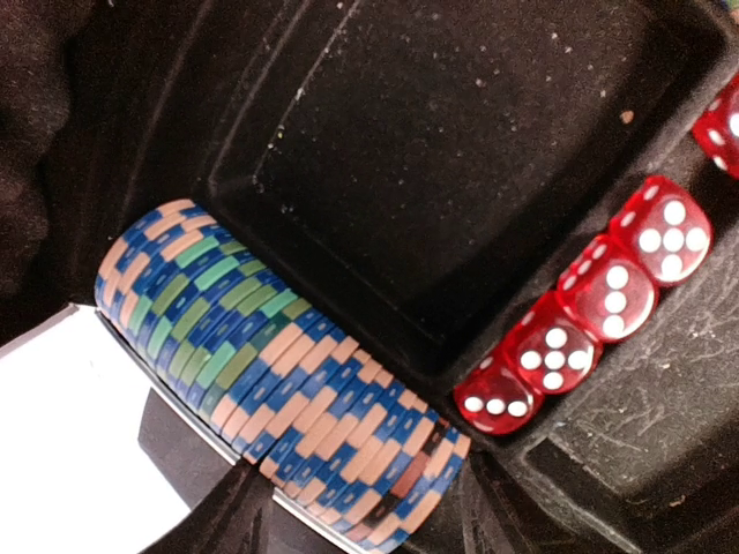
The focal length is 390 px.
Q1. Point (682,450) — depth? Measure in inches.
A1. Its depth is about 3.1 inches.

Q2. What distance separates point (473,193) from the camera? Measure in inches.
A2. It's roughly 3.2 inches from the lens.

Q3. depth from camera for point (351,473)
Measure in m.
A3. 0.069 meters or so.

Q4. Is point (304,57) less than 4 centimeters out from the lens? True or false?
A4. false

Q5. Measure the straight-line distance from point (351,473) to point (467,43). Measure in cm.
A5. approx 9.0 centimeters

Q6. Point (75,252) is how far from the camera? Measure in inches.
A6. The depth is 3.3 inches.

